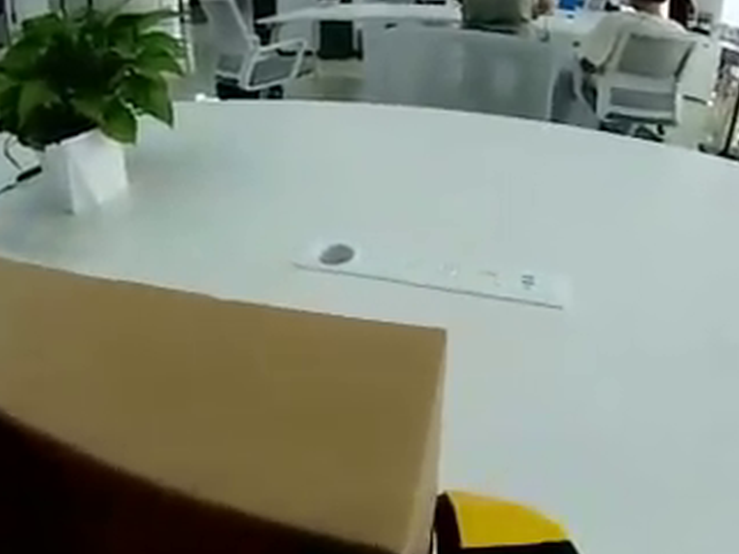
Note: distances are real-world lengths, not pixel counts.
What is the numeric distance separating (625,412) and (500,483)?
12.9 cm

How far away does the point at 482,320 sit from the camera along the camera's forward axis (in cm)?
45.3

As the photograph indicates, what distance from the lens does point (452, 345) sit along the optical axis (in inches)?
16.87

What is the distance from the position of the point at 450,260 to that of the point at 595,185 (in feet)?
1.091

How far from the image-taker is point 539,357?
40.9cm

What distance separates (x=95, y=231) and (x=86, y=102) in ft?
0.612

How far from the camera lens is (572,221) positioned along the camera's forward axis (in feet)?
1.969

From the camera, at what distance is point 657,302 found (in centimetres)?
46.1

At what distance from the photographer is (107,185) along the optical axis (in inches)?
27.33

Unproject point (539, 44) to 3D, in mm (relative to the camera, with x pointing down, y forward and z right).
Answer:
(-574, 1044, 407)

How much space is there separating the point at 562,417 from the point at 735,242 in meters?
0.451

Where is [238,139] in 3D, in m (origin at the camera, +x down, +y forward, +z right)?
(-0.264, 0.889, -0.255)

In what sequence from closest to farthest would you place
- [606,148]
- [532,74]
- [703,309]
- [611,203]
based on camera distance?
1. [703,309]
2. [611,203]
3. [606,148]
4. [532,74]

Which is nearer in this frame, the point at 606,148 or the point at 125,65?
the point at 125,65

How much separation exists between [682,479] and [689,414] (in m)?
0.071

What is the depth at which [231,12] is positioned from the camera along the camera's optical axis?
2.324 meters

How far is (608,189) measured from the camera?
0.683m

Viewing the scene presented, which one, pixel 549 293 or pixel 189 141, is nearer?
pixel 549 293

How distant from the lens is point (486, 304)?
1.550 ft

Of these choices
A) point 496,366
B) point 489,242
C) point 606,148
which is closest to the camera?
point 496,366

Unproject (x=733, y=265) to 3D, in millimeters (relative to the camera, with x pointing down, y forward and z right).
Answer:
(-16, 510, 475)

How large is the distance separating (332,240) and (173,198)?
29.1cm
